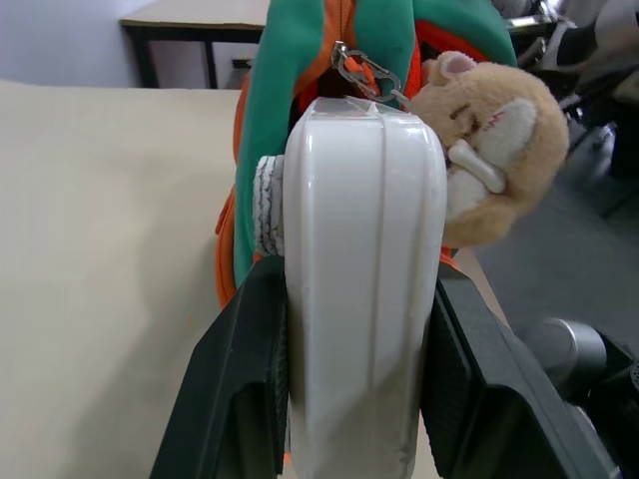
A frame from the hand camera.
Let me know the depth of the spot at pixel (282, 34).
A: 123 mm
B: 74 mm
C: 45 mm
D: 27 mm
A: 123 mm
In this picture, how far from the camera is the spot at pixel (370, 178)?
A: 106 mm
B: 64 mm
B: 64 mm
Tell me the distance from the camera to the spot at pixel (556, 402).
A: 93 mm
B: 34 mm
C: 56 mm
C: 56 mm
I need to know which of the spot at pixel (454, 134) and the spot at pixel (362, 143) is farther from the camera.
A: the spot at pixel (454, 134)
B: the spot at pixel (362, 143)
A: the spot at pixel (454, 134)
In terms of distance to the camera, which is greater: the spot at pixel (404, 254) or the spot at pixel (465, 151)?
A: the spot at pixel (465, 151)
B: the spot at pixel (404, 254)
A: the spot at pixel (465, 151)
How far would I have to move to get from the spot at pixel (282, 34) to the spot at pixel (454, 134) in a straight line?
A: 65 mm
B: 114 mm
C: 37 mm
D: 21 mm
A: 65 mm
